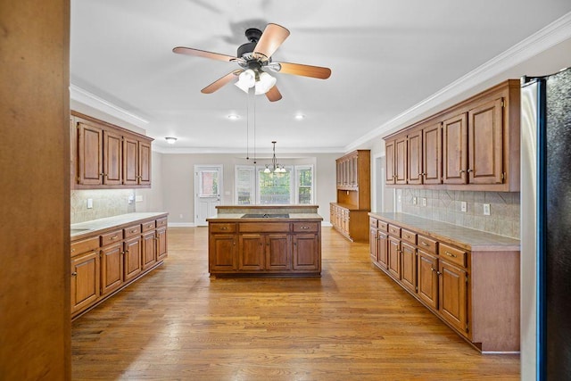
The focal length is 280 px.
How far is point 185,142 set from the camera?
770cm

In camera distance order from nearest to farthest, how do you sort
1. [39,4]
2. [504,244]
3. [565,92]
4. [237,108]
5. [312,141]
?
[39,4]
[565,92]
[504,244]
[237,108]
[312,141]

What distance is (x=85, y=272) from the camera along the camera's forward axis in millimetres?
2816

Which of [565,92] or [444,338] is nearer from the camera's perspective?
[565,92]

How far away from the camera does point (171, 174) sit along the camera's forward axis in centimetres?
888

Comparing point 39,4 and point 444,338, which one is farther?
point 444,338

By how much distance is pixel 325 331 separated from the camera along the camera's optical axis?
2.56 metres

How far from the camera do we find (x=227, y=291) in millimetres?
3527

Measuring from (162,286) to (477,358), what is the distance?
3419 mm

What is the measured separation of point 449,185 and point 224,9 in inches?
104

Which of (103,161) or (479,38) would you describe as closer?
(479,38)

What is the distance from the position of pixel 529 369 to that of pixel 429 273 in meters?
1.84

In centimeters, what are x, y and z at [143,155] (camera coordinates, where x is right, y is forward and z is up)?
(-224, 446, 55)

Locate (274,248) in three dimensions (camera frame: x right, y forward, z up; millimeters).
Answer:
(-158, 3998, -819)

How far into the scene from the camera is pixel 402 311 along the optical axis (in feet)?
9.62

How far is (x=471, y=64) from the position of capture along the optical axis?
2.84 meters

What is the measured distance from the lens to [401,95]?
381 centimetres

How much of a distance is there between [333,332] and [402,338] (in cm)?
59

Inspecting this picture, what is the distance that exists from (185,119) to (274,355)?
167 inches

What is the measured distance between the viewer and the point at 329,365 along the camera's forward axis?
2104 millimetres

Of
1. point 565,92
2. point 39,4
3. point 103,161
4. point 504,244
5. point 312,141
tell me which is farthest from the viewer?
point 312,141

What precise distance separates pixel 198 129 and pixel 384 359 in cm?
533

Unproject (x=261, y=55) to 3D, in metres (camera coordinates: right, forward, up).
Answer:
(-0.17, 2.07, 0.98)
